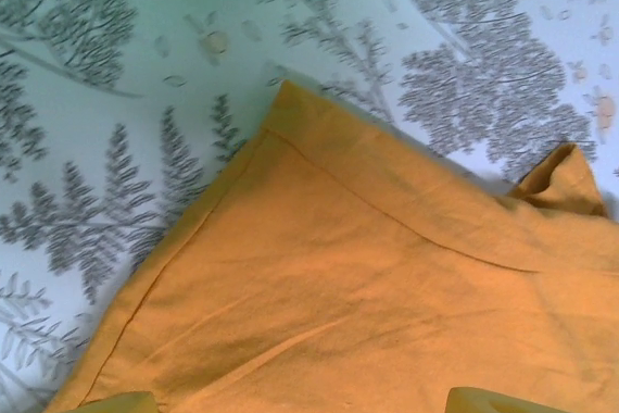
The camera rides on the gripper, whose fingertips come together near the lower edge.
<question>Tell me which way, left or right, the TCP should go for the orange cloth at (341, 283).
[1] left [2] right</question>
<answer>[2] right</answer>
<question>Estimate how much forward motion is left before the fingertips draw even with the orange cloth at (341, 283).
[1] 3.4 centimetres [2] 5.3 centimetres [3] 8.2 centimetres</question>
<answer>[3] 8.2 centimetres</answer>
